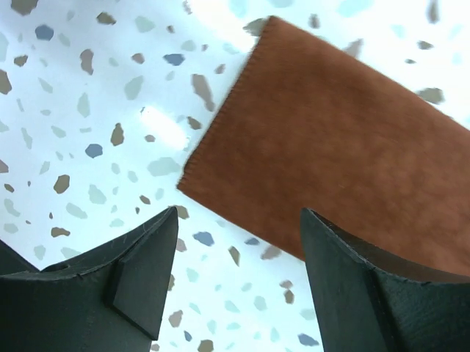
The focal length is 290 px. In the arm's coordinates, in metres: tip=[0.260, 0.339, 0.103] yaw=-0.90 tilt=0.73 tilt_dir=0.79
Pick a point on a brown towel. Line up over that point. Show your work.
Brown towel: pixel (313, 131)
Going straight down, the gripper lands at: (249, 188)
Gap right in the picture ~ 0.047 m
Gap up in the picture ~ 0.045 m
Picture right, in the arm's axes = (cos(yaw), sin(yaw)) = (cos(-0.90), sin(-0.90)) = (0.622, -0.783)
Picture up, in the arm's axes = (-sin(yaw), cos(yaw)) = (0.783, 0.622)
Move = gap right * picture right + gap up * picture up = 0.047 * (0.622, -0.783) + 0.045 * (0.783, 0.622) = (0.064, -0.009) m
Target = tip + move = (0.260, 0.339) + (0.064, -0.009) = (0.324, 0.330) m
Length of the move = sqrt(0.064**2 + (-0.009)**2) = 0.065 m
Lined up before the move (within 0.02 m)? 0.065 >= 0.02, so no
